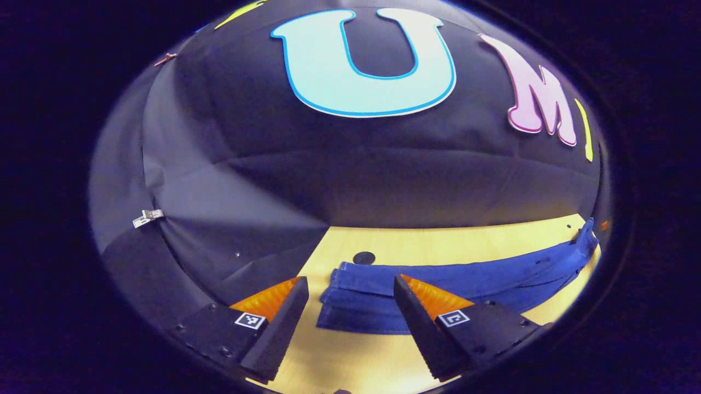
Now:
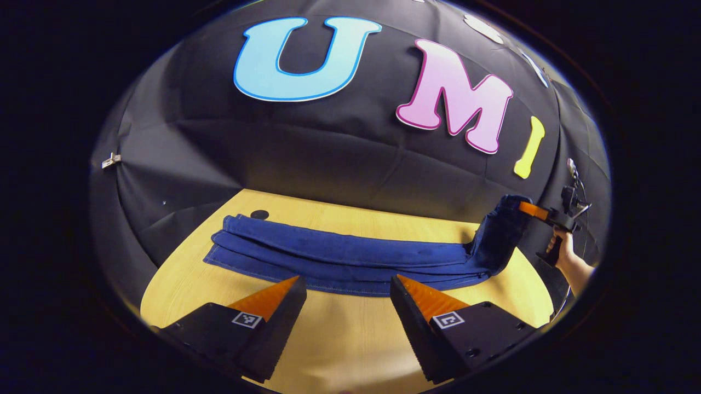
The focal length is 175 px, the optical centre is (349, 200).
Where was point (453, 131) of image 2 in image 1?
[551, 130]
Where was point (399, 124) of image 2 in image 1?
[514, 131]
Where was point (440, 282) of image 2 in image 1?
[547, 290]
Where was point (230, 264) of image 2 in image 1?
[353, 326]
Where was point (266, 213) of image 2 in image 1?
[371, 255]
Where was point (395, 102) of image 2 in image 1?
[503, 106]
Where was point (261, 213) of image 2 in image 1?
[365, 255]
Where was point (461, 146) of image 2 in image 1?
[556, 144]
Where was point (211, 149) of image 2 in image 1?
[283, 188]
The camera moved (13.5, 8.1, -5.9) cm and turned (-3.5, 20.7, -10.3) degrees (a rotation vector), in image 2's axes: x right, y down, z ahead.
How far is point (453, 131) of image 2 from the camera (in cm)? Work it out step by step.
Match in image 1: (551, 130)
Lens distortion: too large to triangulate
Depth by eye ≈ 35.2 cm
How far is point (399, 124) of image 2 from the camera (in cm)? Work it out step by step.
Match in image 1: (514, 131)
Lens distortion: too large to triangulate
Depth by eye ≈ 35.7 cm
